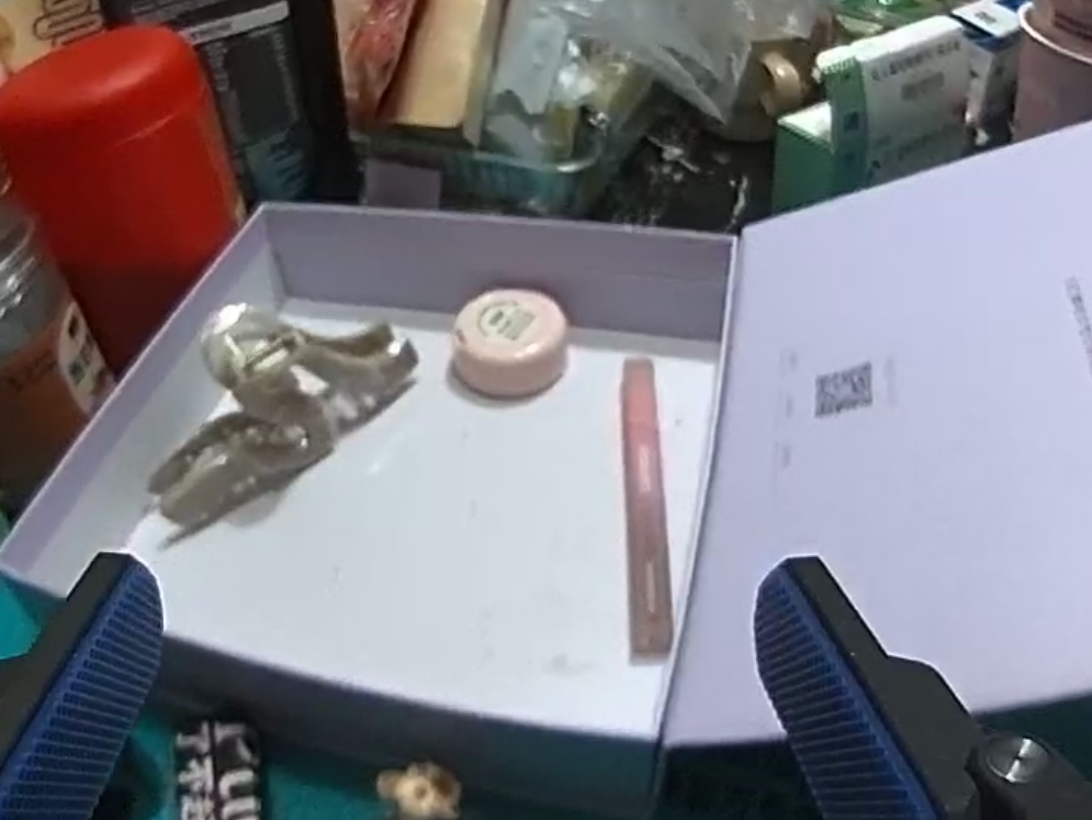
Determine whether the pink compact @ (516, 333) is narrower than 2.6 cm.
no
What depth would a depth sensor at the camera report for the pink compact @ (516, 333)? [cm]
39.2 cm
